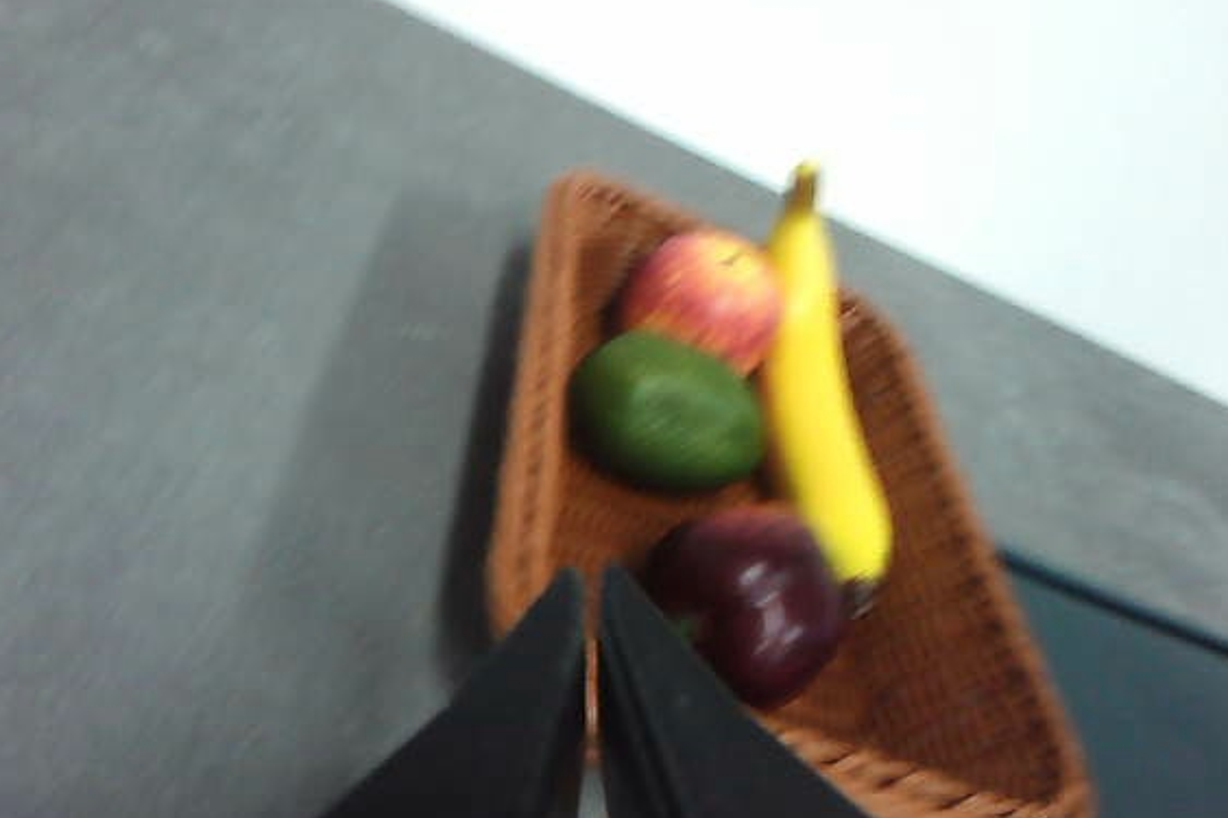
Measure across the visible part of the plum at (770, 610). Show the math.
Actual size ≈ 5.7 cm
Edge pixels: (693, 522), (821, 668)
Apparent size = √((821 - 693)² + (668 - 522)²) = 194 px
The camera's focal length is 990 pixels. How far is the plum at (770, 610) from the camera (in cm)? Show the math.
Depth = focal length · actual size / apparent size = 990 · 5.7 / 194 = 29.1 cm
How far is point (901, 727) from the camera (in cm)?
34.5
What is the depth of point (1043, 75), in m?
0.731
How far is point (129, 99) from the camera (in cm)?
45.8
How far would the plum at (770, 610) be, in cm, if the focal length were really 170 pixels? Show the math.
Depth = focal length · actual size / apparent size = 170 · 5.7 / 194 = 5.0 cm
